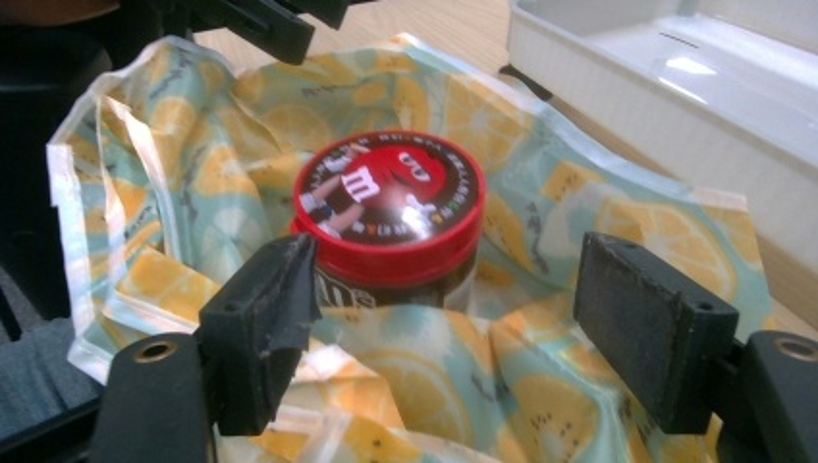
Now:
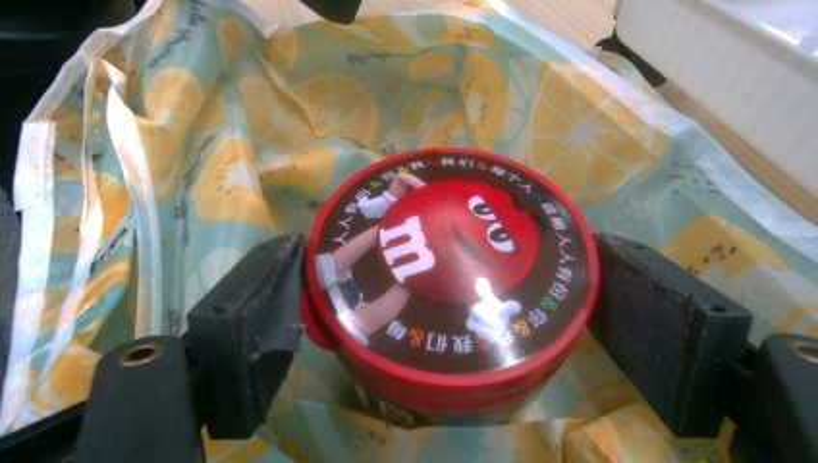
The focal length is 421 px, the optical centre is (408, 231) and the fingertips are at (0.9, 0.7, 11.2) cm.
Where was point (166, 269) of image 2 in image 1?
[182, 234]
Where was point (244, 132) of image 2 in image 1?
[228, 142]
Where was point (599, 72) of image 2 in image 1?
[486, 79]
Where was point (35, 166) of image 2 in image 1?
[64, 174]
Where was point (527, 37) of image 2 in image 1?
[434, 59]
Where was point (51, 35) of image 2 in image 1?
[46, 86]
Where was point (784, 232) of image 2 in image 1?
[605, 164]
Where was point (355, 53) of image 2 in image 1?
[309, 87]
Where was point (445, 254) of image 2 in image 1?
[385, 184]
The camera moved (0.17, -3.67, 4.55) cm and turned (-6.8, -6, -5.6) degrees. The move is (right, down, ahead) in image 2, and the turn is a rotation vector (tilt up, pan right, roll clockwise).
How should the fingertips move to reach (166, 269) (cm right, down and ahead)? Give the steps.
Match in image 1: (182, 234)
Lens distortion: small
With the camera's turn undone = (182, 234) rotated by (6.8, 6, 5.6) degrees = (237, 166)
Parallax in y = 166 - 269 = -103 px
Pixels from centre = 166 - 231 = -65 px
Depth = (focal length · move down - pixels from centre · move ahead) / parallax = (421 · (-3.67) - (-65) · 4.55) / (-103) = (-1545.07 - (-295.75)) / (-103) = -1249.32 / (-103) = 12.1 cm
Right of the camera = (x - centre x) · depth / focal length = (166 - 408) · 12.1 / 421 = -7.0 cm
Down from the camera = (y - centre y) · depth / focal length = (269 - 231) · 12.1 / 421 = 1.1 cm
From the fingertips = (right, down, depth) - fingertips = (-7.0, 1.1, 12.1) - (0.9, 0.7, 11.2) = (-7.9, 0.4, 0.9) cm
Between the fingers? no
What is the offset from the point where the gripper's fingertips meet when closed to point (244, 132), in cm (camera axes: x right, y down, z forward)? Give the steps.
Match in image 1: (228, 142)
Lens distortion: small
With the camera's turn undone = (228, 142) rotated by (6.8, 6, 5.6) degrees = (285, 77)
Parallax in y = 77 - 132 = -55 px
Pixels from centre = 77 - 231 = -154 px
Depth = (focal length · move down - pixels from centre · move ahead) / parallax = (421 · (-3.67) - (-154) · 4.55) / (-55) = (-1545.07 - (-700.7)) / (-55) = -844.37 / (-55) = 15.4 cm
Right of the camera = (x - centre x) · depth / focal length = (244 - 408) · 15.4 / 421 = -6.0 cm
Down from the camera = (y - centre y) · depth / focal length = (132 - 231) · 15.4 / 421 = -3.6 cm
From the fingertips = (right, down, depth) - fingertips = (-6.0, -3.6, 15.4) - (0.9, 0.7, 11.2) = (-6.9, -4.3, 4.2) cm
Between the fingers? no
